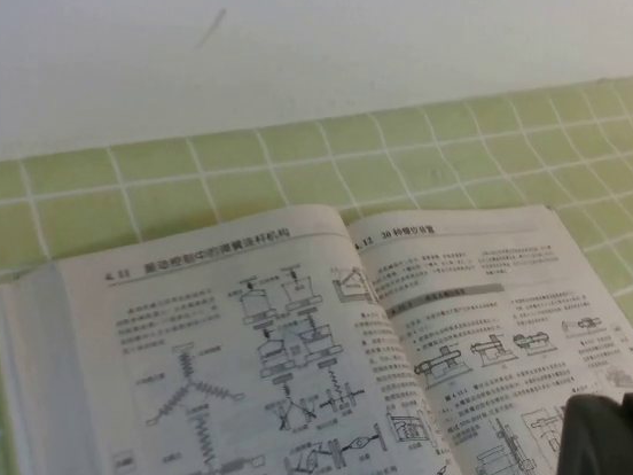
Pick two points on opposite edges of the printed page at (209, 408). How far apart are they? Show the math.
Actual size: about 16.9 cm
Edges: (95, 432), (409, 367)
Size in the image = sqrt((409 - 95)^2 + (432 - 367)^2) = 321 px
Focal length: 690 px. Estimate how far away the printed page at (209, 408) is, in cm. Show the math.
Depth = focal length * actual size / size in the image = 690 * 16.9 / 321 = 36.3 cm
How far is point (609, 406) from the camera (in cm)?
10.5
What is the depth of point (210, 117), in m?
0.452
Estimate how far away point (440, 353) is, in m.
0.418
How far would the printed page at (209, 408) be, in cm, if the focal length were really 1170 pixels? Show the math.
Depth = focal length * actual size / size in the image = 1170 * 16.9 / 321 = 61.6 cm
